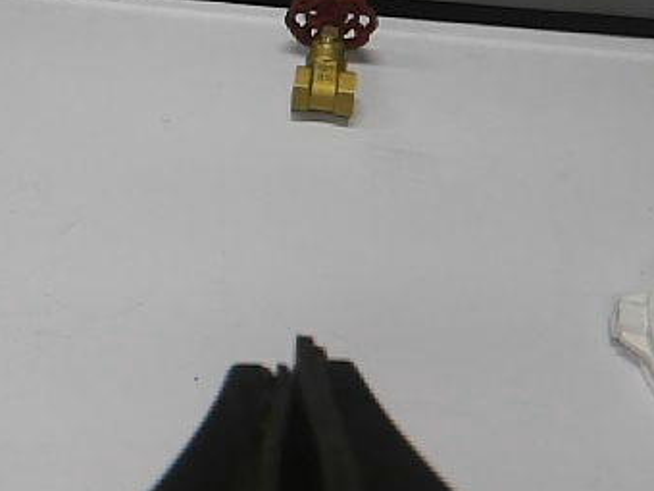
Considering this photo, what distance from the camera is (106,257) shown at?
0.433m

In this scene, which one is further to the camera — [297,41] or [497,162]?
[297,41]

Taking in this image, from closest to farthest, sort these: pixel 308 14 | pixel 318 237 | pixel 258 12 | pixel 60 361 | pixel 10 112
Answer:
pixel 60 361 → pixel 318 237 → pixel 10 112 → pixel 308 14 → pixel 258 12

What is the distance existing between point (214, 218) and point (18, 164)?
4.08 inches

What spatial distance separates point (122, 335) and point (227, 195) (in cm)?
9.8

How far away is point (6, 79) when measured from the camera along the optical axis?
0.507 metres

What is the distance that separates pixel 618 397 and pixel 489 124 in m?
0.177

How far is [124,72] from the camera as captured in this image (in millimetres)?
521

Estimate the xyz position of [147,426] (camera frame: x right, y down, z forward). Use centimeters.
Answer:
(-7.2, 7.2, 37.7)

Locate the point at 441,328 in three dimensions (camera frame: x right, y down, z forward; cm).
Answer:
(5.1, 3.7, 42.7)

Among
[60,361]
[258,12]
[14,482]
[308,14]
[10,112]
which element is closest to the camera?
[14,482]

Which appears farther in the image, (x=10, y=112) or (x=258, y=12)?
(x=258, y=12)

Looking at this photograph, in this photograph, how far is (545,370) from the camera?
1.373ft

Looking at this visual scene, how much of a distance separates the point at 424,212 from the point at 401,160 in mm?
38

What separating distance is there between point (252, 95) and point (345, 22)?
68 mm

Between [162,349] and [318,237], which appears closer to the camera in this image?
[162,349]

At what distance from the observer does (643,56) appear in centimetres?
58.2

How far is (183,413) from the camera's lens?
0.385m

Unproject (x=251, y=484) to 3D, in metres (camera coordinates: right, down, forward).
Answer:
(-0.007, 0.023, 0.091)

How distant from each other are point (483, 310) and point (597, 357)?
5.2 cm

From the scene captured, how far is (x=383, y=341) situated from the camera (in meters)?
0.419

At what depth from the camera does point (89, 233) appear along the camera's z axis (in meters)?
0.441

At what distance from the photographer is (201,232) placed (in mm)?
450
